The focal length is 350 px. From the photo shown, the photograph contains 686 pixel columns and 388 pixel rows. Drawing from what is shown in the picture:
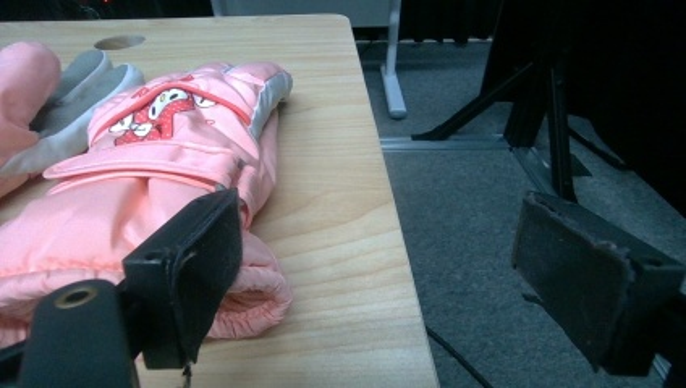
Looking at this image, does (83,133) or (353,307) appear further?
(83,133)

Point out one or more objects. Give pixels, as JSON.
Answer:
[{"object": "palm-up glove", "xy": [49, 97]}]

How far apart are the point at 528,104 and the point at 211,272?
128.2 cm

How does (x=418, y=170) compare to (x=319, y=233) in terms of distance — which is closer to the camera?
(x=319, y=233)

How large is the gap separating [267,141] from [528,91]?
3.885 ft

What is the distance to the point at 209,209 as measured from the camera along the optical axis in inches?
3.18

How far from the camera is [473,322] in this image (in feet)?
2.65

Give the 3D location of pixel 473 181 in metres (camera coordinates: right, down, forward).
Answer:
(0.433, -0.039, 1.163)

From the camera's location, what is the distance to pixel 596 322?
0.219 ft

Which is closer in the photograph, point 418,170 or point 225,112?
point 225,112

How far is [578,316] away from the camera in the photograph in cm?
7.1

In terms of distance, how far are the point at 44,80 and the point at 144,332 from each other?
20.8cm

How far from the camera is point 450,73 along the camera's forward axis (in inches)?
70.07

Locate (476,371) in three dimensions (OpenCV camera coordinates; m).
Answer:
(0.279, 0.370, 0.727)

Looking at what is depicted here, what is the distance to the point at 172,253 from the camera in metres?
0.06

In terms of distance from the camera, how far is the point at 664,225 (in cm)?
99.7

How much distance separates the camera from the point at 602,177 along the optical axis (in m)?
1.17

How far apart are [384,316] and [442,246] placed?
0.88 m
